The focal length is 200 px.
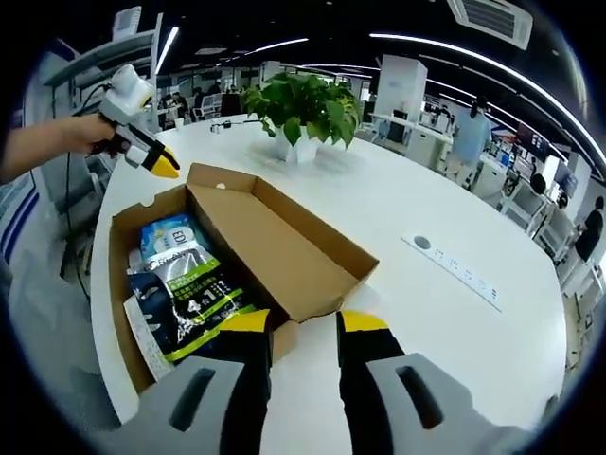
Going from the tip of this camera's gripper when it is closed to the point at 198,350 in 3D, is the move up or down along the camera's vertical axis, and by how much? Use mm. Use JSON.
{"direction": "down", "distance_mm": 50}

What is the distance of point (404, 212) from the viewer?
17.57 inches

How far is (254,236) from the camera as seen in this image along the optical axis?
25.4 centimetres

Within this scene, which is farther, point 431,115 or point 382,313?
point 431,115

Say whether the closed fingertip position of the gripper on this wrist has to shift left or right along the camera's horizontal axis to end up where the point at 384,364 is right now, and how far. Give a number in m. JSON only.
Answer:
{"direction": "right", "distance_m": 0.017}

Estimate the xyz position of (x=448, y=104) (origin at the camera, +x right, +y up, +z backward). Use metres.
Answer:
(4.389, 3.639, -4.059)

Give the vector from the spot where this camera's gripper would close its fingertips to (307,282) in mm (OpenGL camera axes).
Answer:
(-8, -8, -84)

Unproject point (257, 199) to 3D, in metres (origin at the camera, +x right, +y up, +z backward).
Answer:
(-0.095, 0.050, -0.395)

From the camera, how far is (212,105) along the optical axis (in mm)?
3994

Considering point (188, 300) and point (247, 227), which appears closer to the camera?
point (188, 300)

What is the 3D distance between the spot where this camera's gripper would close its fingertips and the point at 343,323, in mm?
40

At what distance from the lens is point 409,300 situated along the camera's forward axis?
25.7cm

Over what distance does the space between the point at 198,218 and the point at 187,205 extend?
0.048 meters

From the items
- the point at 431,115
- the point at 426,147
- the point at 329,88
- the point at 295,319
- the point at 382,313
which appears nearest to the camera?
the point at 295,319

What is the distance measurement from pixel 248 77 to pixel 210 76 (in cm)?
130.0

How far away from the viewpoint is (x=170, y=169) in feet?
0.821

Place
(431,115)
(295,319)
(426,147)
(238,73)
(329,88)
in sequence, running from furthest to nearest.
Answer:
(238,73), (431,115), (426,147), (329,88), (295,319)

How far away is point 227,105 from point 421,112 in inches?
184.75

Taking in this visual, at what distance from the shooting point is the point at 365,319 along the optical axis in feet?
0.293

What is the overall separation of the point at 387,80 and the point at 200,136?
528.2cm

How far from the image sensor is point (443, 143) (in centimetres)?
242.2

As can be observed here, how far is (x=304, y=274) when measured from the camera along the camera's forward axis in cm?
22.4

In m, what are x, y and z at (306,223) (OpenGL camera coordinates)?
(0.004, 0.002, -0.326)

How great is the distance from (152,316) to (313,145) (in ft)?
2.005

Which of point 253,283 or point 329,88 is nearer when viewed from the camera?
point 253,283

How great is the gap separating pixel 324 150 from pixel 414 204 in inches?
16.58

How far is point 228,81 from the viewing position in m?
5.000
